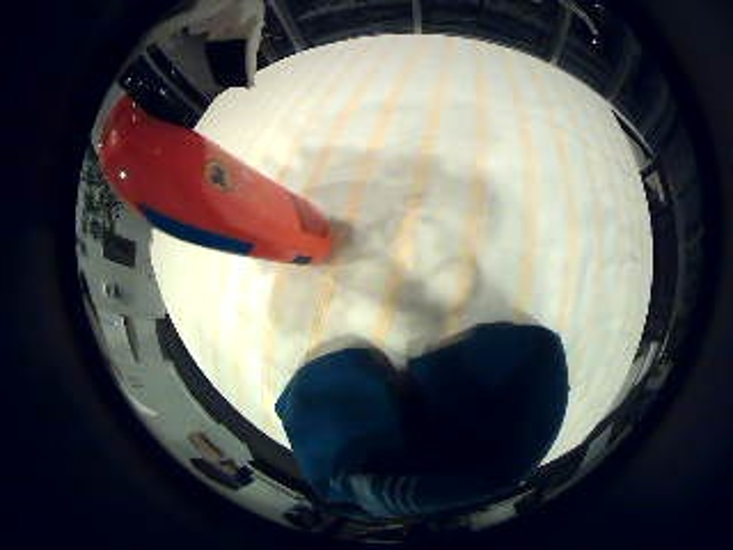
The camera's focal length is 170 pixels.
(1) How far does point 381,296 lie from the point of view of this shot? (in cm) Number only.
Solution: 16
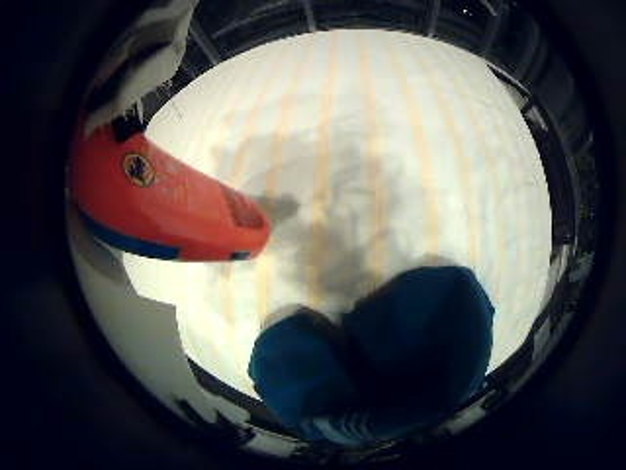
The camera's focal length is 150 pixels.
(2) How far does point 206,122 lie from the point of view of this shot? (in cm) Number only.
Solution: 26
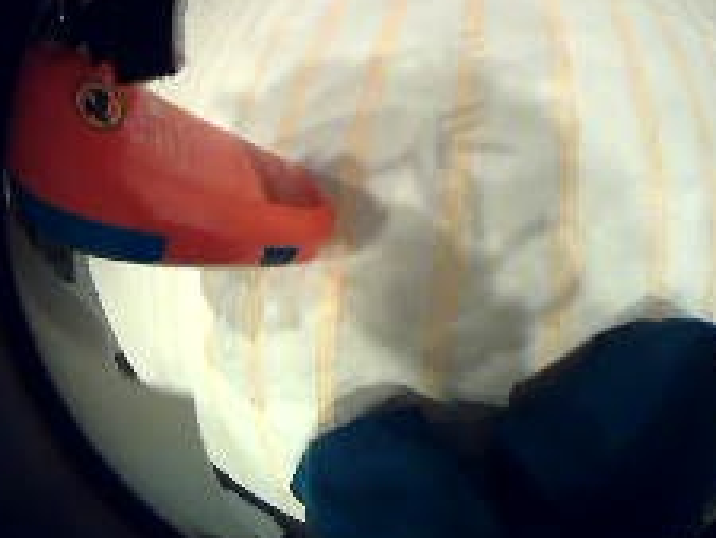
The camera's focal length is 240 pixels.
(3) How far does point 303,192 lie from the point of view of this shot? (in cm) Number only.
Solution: 12
